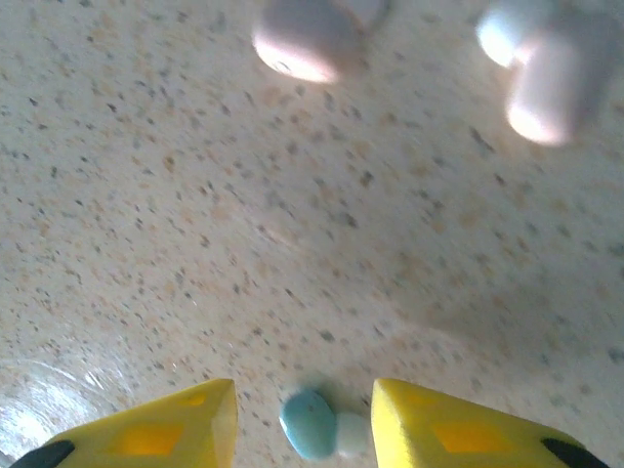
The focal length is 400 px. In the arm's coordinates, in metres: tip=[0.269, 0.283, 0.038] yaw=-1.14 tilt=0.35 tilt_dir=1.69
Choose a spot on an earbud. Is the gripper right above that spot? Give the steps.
Earbud: pixel (308, 40)
Spot straight below the gripper: (334, 336)
Gap right in the image ≈ -0.003 m
Gap up in the image ≈ 0.076 m
Image right, in the arm's axes = (cos(yaw), sin(yaw)) = (cos(-1.14), sin(-1.14)) = (0.418, -0.909)
Image up, in the arm's axes = (-sin(yaw), cos(yaw)) = (0.909, 0.418)
Move = gap right · image right + gap up · image up = -0.003 · (0.418, -0.909) + 0.076 · (0.909, 0.418) = (0.068, 0.034) m
Target = tip + move = (0.269, 0.283) + (0.068, 0.034) = (0.337, 0.317) m
Length of the move = √(0.068² + 0.034²) = 0.076 m
Lined up (within 0.02 m)? 0.076 ≥ 0.02, so no
